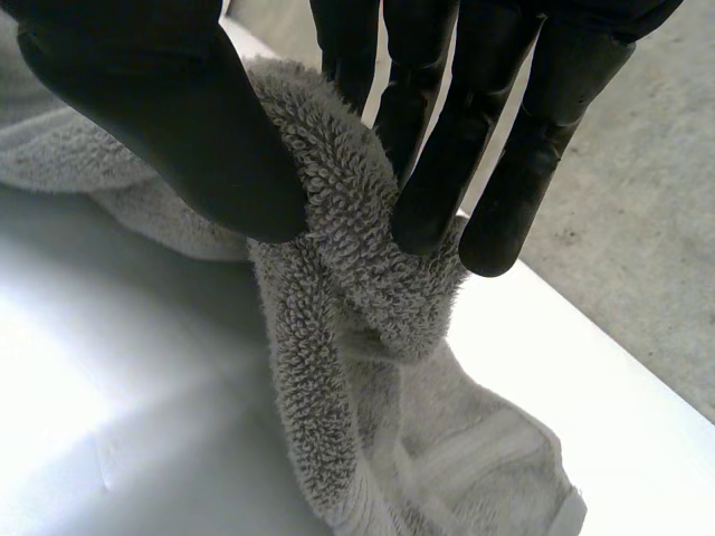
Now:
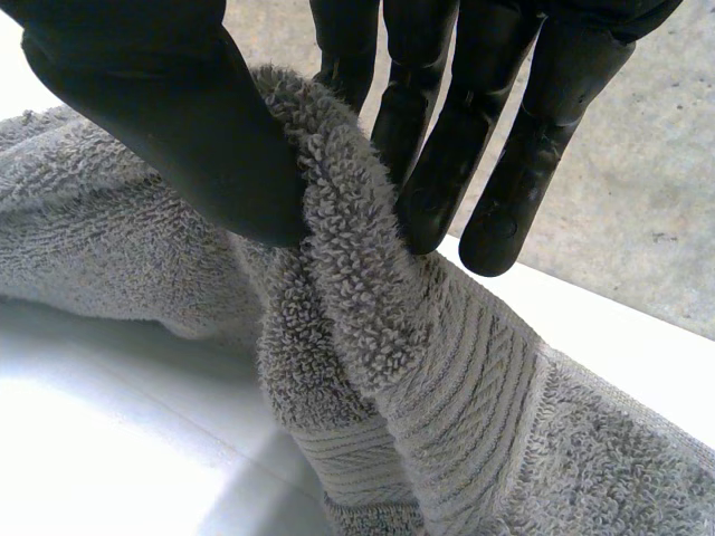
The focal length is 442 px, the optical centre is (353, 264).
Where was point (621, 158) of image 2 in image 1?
[710, 228]
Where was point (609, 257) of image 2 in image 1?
[656, 322]
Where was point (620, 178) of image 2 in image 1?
[700, 248]
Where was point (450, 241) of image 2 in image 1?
hidden
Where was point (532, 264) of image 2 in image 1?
[575, 301]
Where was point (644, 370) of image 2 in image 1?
[646, 443]
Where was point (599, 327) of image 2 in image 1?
[617, 386]
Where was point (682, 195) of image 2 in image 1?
out of view
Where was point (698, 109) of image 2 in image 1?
out of view
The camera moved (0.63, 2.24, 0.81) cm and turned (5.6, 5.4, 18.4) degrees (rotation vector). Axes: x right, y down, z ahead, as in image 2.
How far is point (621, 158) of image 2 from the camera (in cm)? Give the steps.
Same point in image 1: (710, 228)
Lens distortion: small
Corrected for the turn = (710, 228) rotated by (-5.6, -5.4, -18.4) degrees = (622, 176)
Parallax in y = 176 − 158 = 18 px
Pixels from centre = 176 − 264 = -88 px
Depth = (focal length × move down − pixels from centre × move ahead) / parallax = (442 × 2.24 − (-88) × 0.81) / 18 = (990.08 − (-71.28)) / 18 = 1061.36 / 18 = 59.0 cm
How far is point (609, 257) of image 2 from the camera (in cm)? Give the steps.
Same point in image 1: (656, 322)
Lens distortion: small
Corrected for the turn = (656, 322) rotated by (-5.6, -5.4, -18.4) degrees = (610, 273)
Parallax in y = 273 − 257 = 16 px
Pixels from centre = 273 − 264 = 9 px
Depth = (focal length × move down − pixels from centre × move ahead) / parallax = (442 × 2.24 − 9 × 0.81) / 16 = (990.08 − 7.29) / 16 = 982.79 / 16 = 61.4 cm
